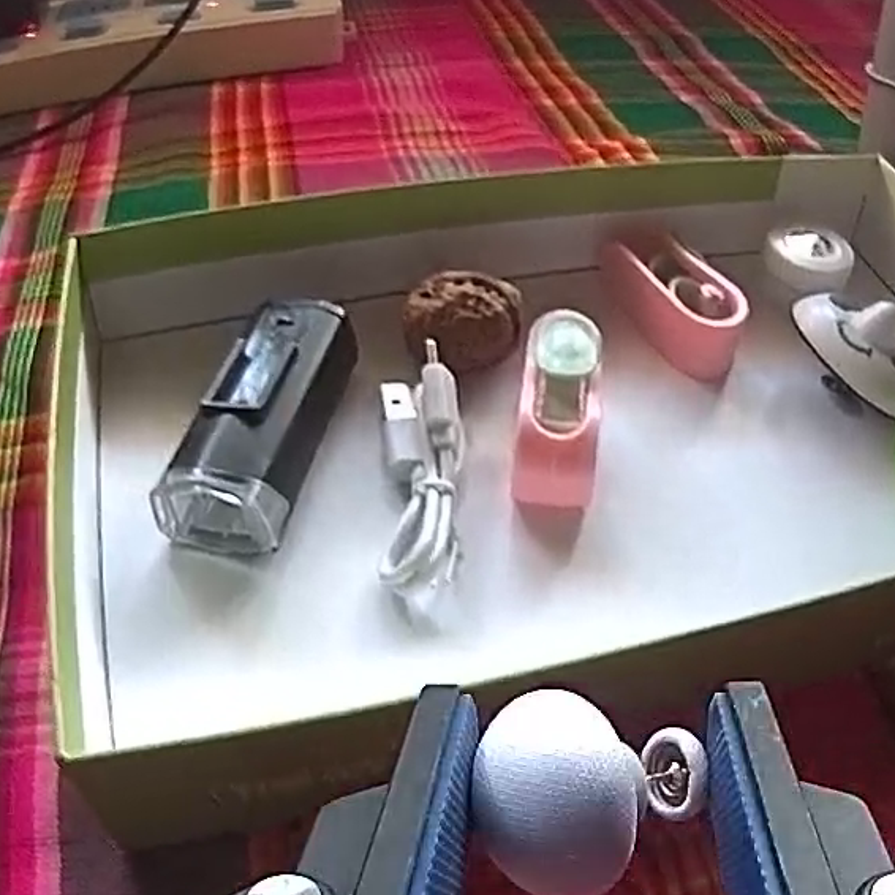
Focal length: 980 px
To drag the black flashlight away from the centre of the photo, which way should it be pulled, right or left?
left
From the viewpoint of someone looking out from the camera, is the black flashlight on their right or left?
left
